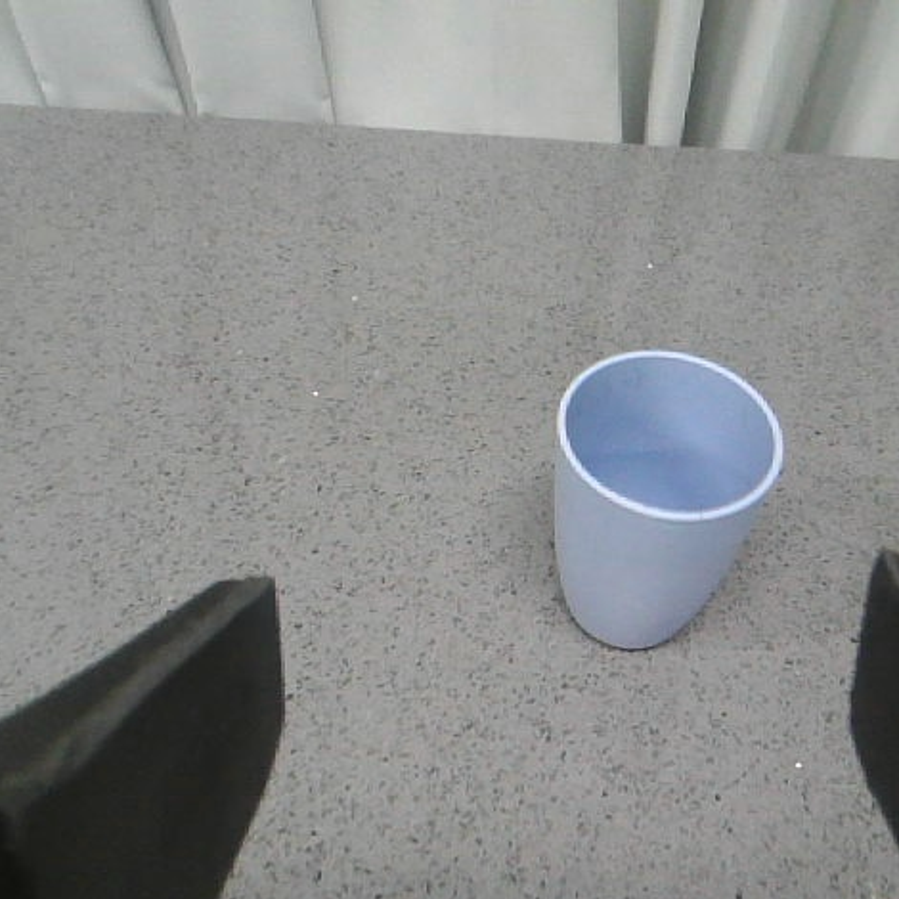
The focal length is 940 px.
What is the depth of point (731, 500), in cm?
35.7
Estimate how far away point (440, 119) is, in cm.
63.5
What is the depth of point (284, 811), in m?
0.32
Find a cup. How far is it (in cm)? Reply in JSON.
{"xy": [670, 444], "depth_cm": 37.5}
